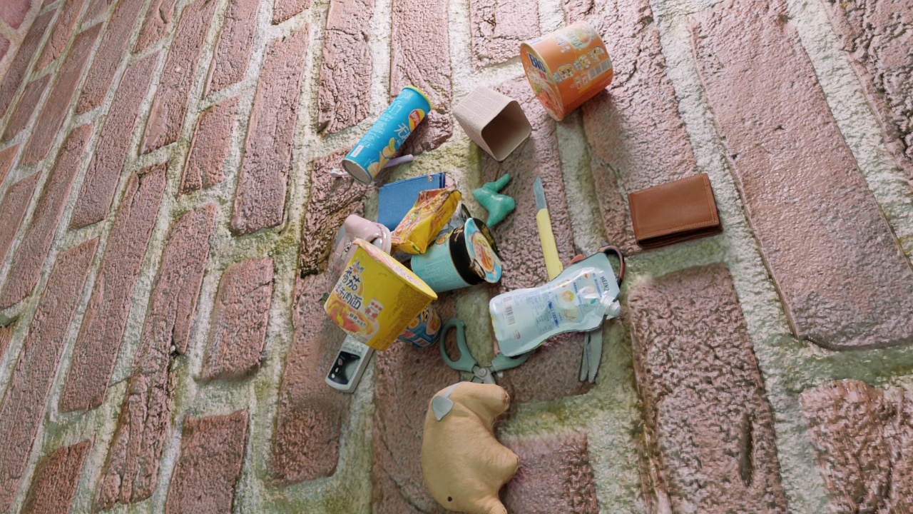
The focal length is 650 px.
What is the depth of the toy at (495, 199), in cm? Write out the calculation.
Edge pixels: (485, 183), (502, 220)
Physical span ≈ 7.1 cm
Span in the image = √((502 − 485)² + (220 − 183)²) = 41 px
Distance = focal length × physical span / span in the image = 650 × 7.1 / 41 = 112.6 cm
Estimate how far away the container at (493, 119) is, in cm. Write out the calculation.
Edge pixels: (468, 94), (519, 145)
Physical span ≈ 13.2 cm
Span in the image = √((519 − 468)² + (145 − 94)²) = 72 px
Distance = focal length × physical span / span in the image = 650 × 13.2 / 72 = 119.2 cm
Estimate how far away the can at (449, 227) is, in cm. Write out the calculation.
Edge pixels: (399, 261), (468, 207)
Physical span ≈ 15.2 cm
Span in the image = √((468 − 399)² + (261 − 207)²) = 88 px
Distance = focal length × physical span / span in the image = 650 × 15.2 / 88 = 112.3 cm
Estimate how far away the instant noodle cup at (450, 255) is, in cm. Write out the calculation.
Edge pixels: (415, 274), (488, 228)
Physical span ≈ 13.9 cm
Span in the image = √((488 − 415)² + (274 − 228)²) = 86 px
Distance = focal length × physical span / span in the image = 650 × 13.9 / 86 = 105.1 cm
